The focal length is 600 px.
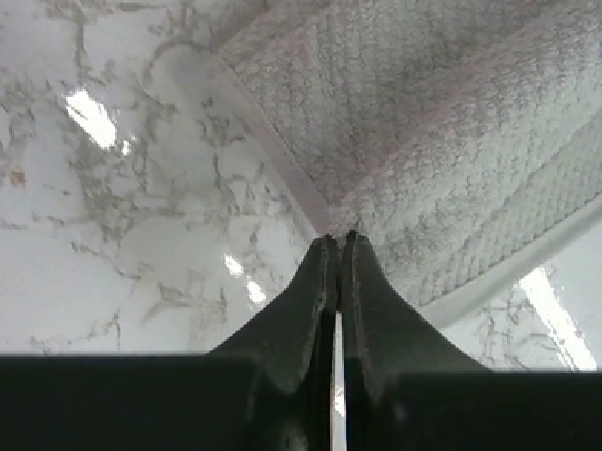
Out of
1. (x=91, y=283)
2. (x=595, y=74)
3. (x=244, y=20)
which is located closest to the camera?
(x=595, y=74)

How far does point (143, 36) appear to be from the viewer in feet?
0.630

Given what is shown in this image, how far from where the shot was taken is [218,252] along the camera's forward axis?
0.225 meters

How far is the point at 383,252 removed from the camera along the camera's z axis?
158mm

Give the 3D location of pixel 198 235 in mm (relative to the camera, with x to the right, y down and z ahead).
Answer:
(-36, 3, 221)

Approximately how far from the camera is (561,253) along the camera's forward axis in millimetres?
258

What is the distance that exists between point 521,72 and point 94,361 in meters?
0.138

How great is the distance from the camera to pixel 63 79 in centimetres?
19.2

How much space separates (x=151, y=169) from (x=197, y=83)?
3.3cm

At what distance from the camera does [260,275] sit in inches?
9.13

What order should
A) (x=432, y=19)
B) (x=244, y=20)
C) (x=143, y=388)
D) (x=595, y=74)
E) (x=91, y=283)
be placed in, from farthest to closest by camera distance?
(x=91, y=283) > (x=244, y=20) > (x=432, y=19) > (x=595, y=74) > (x=143, y=388)

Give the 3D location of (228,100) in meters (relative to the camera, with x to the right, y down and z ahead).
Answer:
(-0.025, -0.043, 0.204)

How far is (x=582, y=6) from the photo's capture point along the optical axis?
0.148 m

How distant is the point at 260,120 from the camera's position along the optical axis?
6.85 inches

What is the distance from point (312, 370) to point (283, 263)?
0.525ft

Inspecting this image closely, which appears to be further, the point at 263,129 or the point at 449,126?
the point at 263,129

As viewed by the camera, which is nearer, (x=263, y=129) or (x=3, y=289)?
(x=263, y=129)

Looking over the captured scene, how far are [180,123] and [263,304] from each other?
7.7 centimetres

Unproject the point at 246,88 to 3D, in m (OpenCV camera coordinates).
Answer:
(-0.016, -0.040, 0.175)

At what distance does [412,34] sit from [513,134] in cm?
4.4

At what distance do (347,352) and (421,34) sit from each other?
11.6 cm

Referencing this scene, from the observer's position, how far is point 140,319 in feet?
0.751
